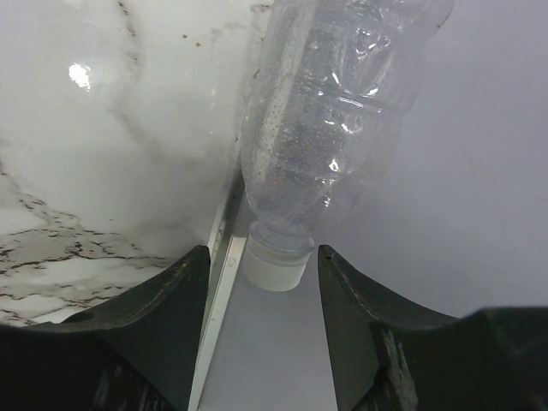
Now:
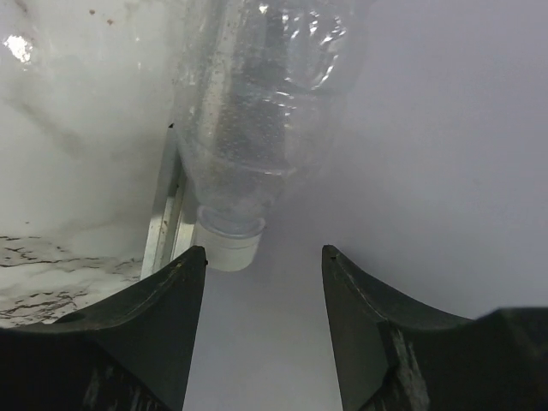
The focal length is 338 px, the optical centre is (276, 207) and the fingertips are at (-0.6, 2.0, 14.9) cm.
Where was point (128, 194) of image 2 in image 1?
[195, 200]
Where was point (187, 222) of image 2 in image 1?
[240, 235]
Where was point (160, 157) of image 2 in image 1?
[225, 169]
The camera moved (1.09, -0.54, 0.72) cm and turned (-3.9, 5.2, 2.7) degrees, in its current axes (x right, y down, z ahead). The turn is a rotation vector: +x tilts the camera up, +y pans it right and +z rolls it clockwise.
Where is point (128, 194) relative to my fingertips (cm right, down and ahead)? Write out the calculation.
Match in image 1: (195, 200)
Lens distortion: small
Corrected for the turn = (195, 200) rotated by (3.9, -5.2, -2.7) degrees = (161, 181)
Disparity in x = 161 - 128 = 33 px
Pixels from centre = 161 - 276 = -115 px
Depth = (focal length * move right - pixels from centre * move ahead) / disparity = (338 * 1.09 - (-115) * 0.72) / 33 = (368.42 - (-82.8)) / 33 = 451.22 / 33 = 13.7 cm
Right of the camera = (x - centre x) * depth / focal length = (128 - 276) * 13.7 / 338 = -6.0 cm
Down from the camera = (y - centre y) * depth / focal length = (194 - 207) * 13.7 / 338 = -0.5 cm
Offset = (right, down, depth) - fingertips = (-6.0, -0.5, 13.7) - (-0.6, 2.0, 14.9) = (-5.4, -2.5, -1.2) cm
If I closed now, would that point be between the fingertips? no
